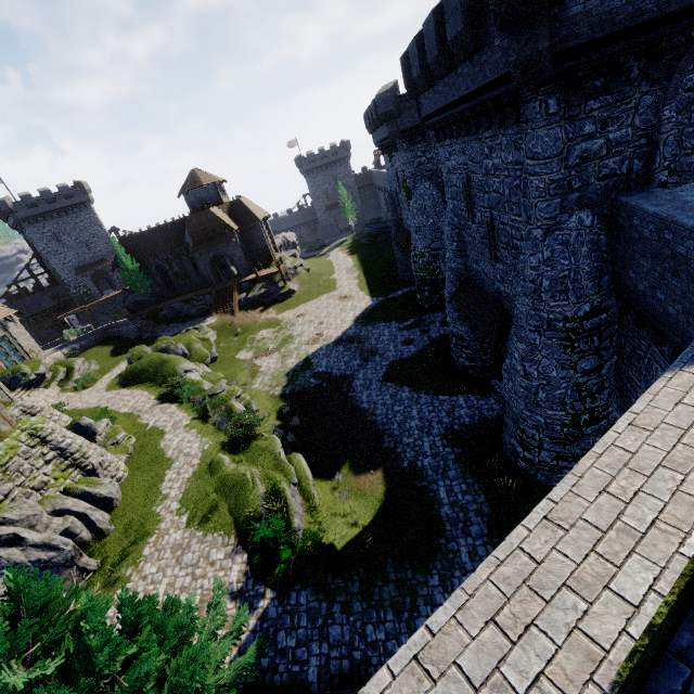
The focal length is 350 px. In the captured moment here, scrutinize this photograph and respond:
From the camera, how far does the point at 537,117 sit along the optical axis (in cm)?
942

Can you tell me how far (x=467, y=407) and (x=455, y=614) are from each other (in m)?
17.9

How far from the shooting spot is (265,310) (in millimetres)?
42156

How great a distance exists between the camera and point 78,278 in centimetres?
5719

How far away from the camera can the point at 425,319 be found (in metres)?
30.2

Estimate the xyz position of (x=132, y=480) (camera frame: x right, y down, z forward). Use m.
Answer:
(-11.33, 7.09, 18.36)

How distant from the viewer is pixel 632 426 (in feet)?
11.6

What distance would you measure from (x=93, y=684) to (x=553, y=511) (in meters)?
6.99

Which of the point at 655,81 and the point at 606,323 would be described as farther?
the point at 606,323

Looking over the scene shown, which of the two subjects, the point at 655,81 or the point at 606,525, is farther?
the point at 655,81

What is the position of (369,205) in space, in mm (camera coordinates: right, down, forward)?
(5061, -32217, 79000)

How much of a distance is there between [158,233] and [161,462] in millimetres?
38876

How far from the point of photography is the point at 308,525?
47.2 feet

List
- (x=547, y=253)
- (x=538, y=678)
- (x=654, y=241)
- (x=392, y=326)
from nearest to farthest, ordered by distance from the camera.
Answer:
(x=538, y=678)
(x=654, y=241)
(x=547, y=253)
(x=392, y=326)

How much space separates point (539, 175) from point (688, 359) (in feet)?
26.4

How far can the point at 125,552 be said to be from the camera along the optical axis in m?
14.5

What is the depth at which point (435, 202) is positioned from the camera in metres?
28.3

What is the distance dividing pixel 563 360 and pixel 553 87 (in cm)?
799

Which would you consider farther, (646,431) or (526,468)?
(526,468)

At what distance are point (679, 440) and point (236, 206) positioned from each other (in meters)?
50.5

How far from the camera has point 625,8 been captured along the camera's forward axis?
796cm

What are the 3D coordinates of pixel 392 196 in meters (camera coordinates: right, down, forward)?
(4.71, -15.73, 36.34)

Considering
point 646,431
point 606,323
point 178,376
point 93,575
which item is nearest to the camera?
point 646,431
